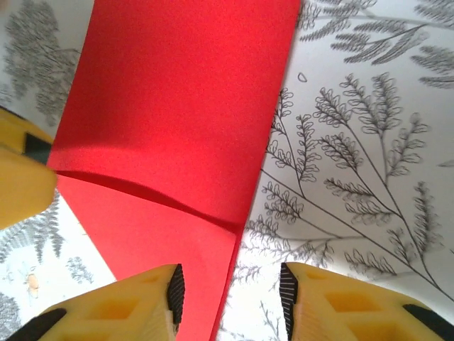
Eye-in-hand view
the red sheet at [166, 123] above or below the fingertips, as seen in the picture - Above.
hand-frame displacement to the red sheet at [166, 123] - 3.0 cm left; 3.6 cm up; 5.8 cm forward.
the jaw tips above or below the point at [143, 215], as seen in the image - Below.
